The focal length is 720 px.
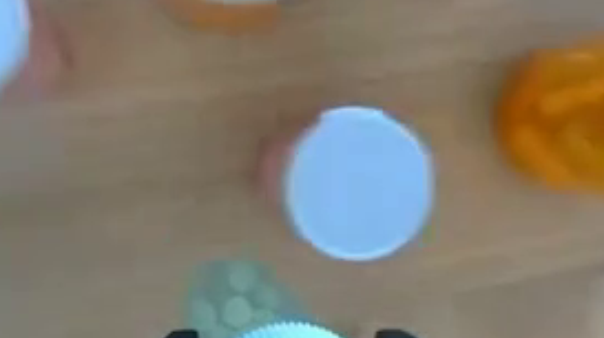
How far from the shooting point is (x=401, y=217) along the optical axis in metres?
0.129

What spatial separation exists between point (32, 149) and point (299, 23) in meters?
0.074

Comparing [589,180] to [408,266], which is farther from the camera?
[408,266]

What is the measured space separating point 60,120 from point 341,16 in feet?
0.245

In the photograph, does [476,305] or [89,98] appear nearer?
[89,98]

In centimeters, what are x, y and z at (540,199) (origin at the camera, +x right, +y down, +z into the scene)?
(6.2, 0.9, 19.7)

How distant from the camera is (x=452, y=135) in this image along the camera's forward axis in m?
0.193

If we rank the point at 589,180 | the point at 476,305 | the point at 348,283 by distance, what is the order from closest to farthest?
1. the point at 589,180
2. the point at 348,283
3. the point at 476,305

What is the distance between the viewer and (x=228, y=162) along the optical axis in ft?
0.605

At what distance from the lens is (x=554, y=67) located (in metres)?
0.177

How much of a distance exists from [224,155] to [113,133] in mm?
28

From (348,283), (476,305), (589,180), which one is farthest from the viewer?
(476,305)

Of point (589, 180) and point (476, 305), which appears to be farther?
point (476, 305)

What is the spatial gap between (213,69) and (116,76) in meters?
0.024

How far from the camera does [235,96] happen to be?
0.604 ft

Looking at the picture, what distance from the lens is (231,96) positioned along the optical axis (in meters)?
0.184

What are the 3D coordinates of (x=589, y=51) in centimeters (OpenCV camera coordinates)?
(6.3, -2.5, 16.9)

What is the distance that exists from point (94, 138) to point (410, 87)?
8.1 centimetres

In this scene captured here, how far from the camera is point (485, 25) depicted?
0.193 meters

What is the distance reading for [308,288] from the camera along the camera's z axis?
19.0 centimetres

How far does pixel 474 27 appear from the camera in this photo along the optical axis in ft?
0.631

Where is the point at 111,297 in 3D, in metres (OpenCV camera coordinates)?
(-0.049, 0.033, 0.181)
